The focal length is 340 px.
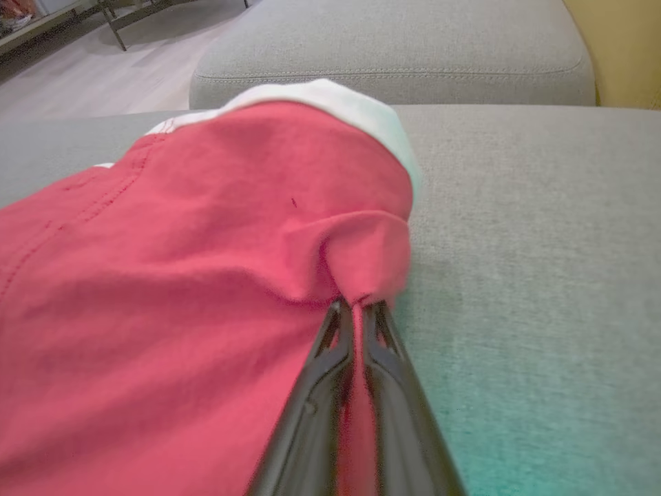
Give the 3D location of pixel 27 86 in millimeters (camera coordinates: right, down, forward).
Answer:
(-1406, -749, 1596)

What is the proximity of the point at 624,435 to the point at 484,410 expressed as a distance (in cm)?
4.3

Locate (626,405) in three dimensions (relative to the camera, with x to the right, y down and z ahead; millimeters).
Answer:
(97, 52, 103)

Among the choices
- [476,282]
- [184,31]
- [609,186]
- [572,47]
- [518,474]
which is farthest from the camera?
[184,31]

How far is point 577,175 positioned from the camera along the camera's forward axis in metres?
0.180

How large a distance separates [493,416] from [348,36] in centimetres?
48.1

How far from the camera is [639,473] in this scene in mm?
92

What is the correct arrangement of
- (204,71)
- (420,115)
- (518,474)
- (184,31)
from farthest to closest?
1. (184,31)
2. (204,71)
3. (420,115)
4. (518,474)

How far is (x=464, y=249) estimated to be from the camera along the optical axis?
154mm

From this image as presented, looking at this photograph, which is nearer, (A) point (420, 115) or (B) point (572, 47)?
(A) point (420, 115)

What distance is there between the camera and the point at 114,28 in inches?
63.81

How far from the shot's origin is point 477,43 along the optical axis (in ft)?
1.303

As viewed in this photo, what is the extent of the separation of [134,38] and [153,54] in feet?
1.266

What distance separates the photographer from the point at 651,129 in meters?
0.204

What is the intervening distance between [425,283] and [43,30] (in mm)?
3007

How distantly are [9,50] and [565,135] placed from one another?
2896 millimetres

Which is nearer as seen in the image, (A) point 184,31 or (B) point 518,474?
(B) point 518,474

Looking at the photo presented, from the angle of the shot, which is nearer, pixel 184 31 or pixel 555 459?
pixel 555 459

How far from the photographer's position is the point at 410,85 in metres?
0.412

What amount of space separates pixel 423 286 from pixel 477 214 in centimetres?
5.4

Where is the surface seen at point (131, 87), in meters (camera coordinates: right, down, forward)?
(-0.769, -0.624, 1.350)

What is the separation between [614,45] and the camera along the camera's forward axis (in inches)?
13.34

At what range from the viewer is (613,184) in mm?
172
